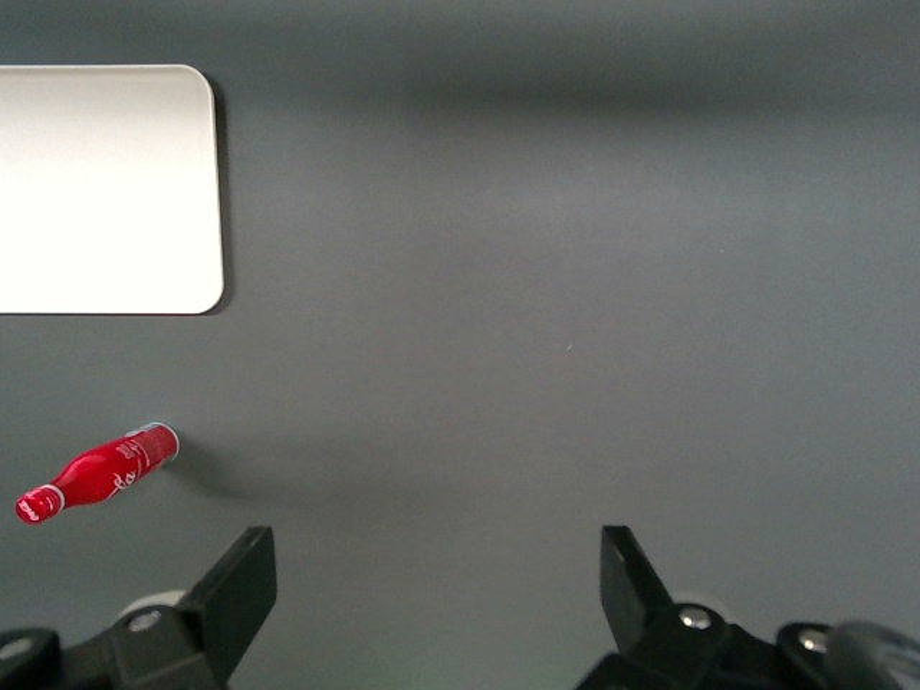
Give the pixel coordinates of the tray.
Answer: column 108, row 187
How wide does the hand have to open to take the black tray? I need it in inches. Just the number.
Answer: Black tray not visible.
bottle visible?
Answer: Yes.
